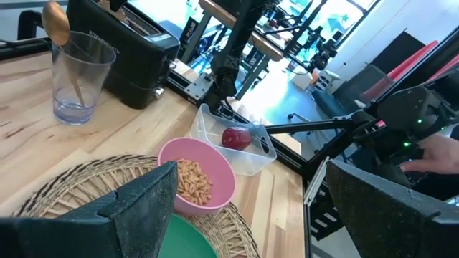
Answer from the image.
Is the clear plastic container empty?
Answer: No, there is a red item inside it.
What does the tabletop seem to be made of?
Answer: Light-coloured wood
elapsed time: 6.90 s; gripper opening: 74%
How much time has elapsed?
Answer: 6.90 s
The gold spoon at pixel [57, 22], left or right of the fingertips, and how much (millimetres)?
Answer: 236 to the left
How big a vertical shift, in the gripper's frame, aims the gripper at the gold spoon at pixel [57, 22] (millimetres)?
Answer: 86 up
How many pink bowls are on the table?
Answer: One
Give me the depth of the gold spoon at pixel [57, 22]. Use millimetres. Digits only.
Answer: 295
